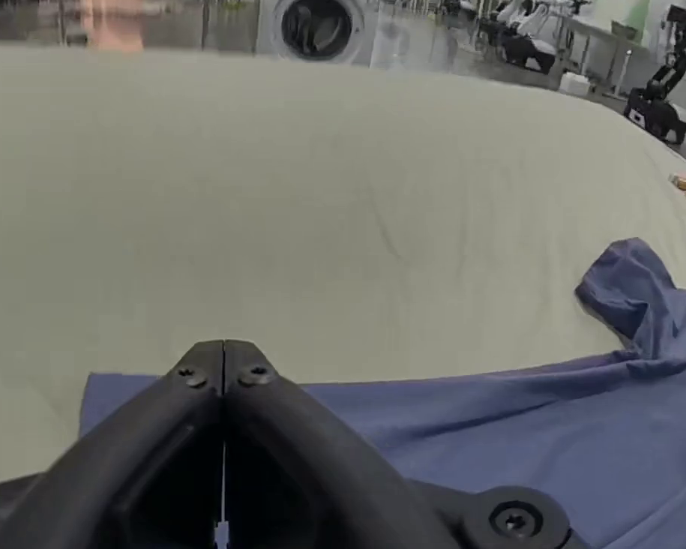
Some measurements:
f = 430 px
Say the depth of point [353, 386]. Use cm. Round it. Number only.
29
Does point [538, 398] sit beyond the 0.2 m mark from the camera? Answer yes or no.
Yes.
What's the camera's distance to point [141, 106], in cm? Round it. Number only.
55
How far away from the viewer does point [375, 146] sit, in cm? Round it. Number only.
59
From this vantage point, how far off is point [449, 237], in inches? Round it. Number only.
18
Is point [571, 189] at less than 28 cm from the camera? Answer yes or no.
No.
